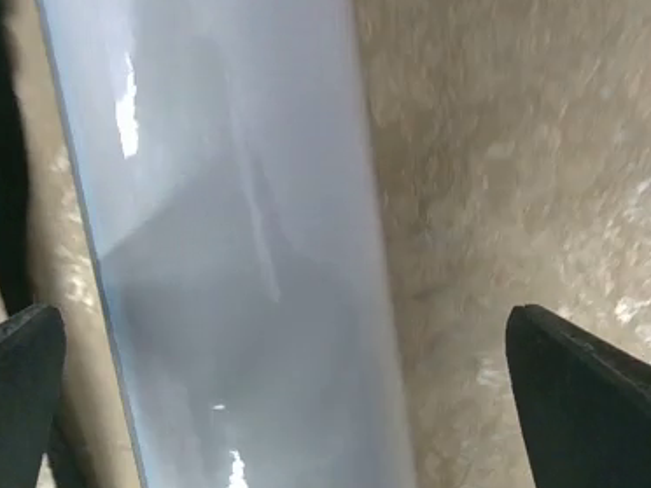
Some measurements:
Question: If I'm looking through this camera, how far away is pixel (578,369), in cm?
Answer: About 11.6 cm.

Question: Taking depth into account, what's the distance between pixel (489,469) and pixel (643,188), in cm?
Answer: ~8.5 cm

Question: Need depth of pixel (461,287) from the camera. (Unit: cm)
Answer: Around 19.9 cm.

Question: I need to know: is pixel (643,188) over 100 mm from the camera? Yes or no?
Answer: Yes.

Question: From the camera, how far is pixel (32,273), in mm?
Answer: Depth: 213 mm.

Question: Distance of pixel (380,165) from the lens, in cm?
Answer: Around 19.4 cm.

